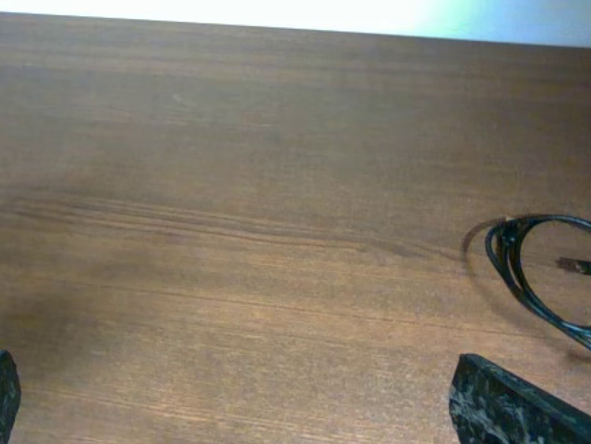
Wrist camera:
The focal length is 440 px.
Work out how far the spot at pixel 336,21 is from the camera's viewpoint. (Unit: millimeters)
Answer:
That's 710 mm.
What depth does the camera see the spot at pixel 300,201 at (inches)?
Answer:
About 19.6 in.
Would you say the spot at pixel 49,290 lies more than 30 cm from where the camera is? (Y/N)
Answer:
Y
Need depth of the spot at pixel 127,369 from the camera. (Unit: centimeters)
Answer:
36.4 cm, roughly.
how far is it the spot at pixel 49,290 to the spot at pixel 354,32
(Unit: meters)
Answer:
roughly 0.591 m
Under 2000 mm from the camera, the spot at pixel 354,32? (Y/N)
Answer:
Y
